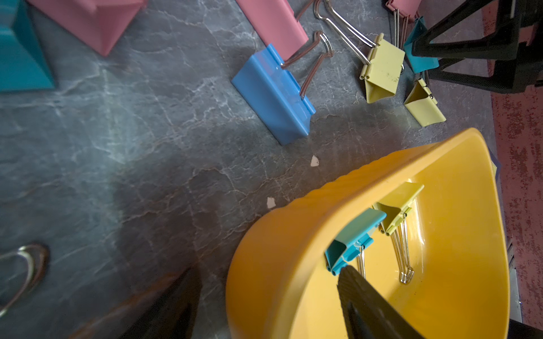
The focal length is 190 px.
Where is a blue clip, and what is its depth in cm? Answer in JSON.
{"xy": [353, 238], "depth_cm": 12.8}
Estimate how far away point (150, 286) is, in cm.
8.8
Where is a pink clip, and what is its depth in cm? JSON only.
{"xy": [270, 14], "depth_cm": 11.9}
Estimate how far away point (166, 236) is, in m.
0.093
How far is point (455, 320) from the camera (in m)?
0.169
